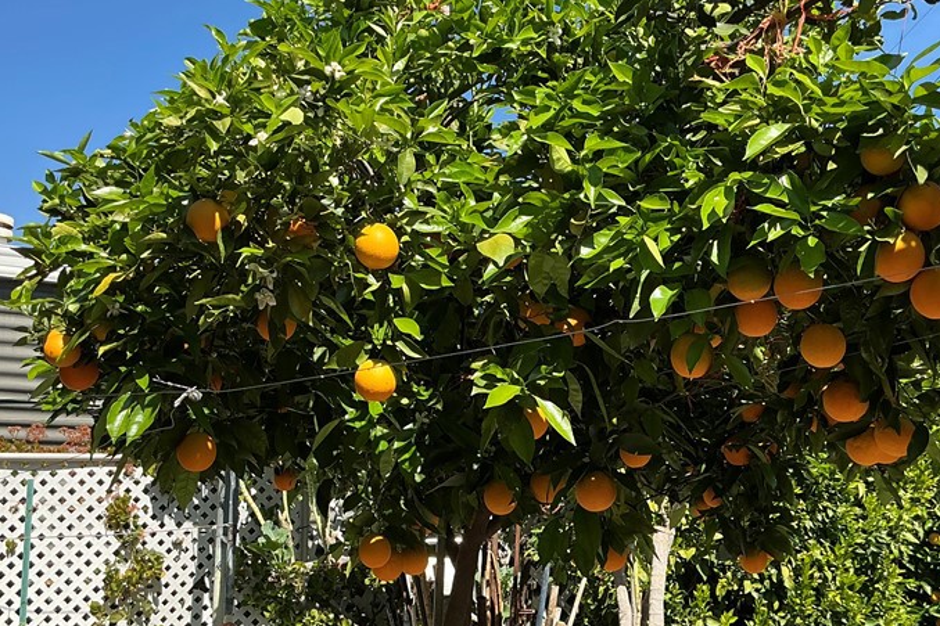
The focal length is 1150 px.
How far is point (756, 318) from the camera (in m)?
2.058
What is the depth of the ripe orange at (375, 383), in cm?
218.1
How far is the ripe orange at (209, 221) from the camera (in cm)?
214.5
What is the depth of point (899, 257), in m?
1.788
